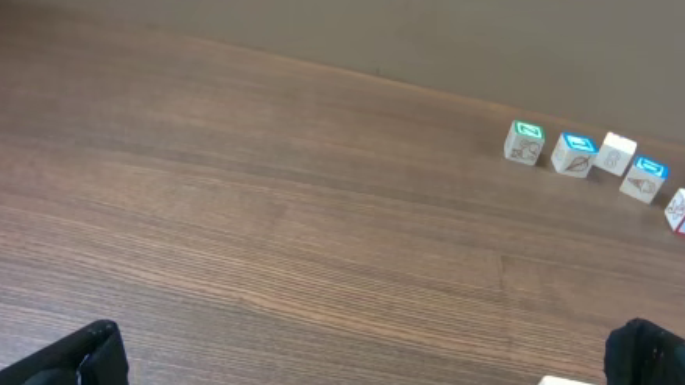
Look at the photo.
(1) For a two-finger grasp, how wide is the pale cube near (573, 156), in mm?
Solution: around 37 mm
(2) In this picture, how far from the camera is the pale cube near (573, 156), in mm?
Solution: around 489 mm
